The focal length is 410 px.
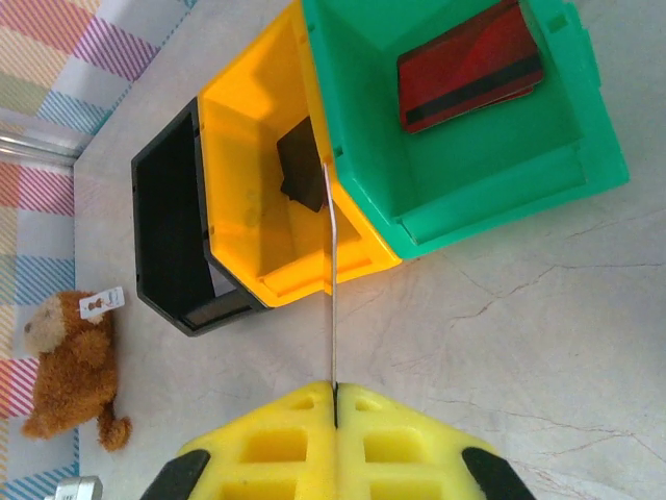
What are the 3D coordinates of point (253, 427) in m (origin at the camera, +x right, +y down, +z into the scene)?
(-0.013, 0.030, 0.070)

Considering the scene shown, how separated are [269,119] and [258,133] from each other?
16 millimetres

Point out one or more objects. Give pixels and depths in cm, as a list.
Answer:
- yellow bin [250,224]: 32.0 cm
- green bin [489,207]: 21.0 cm

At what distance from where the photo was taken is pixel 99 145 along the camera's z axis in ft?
2.263

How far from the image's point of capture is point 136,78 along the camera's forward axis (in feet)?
2.118

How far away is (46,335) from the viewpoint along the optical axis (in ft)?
1.702

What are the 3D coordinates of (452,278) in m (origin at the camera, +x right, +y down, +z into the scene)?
(0.078, 0.017, 0.258)

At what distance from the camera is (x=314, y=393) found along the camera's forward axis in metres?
0.083

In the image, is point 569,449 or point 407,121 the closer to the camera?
point 569,449

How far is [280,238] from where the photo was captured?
0.338 meters

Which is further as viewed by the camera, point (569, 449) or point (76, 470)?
point (76, 470)

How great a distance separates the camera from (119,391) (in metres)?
0.546

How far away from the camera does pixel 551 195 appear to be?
0.195 m

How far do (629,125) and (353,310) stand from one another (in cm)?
20.0

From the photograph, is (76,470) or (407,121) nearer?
(407,121)

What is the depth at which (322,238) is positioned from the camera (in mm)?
327

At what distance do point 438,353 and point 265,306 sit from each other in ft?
0.444

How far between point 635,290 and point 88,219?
73.9 cm
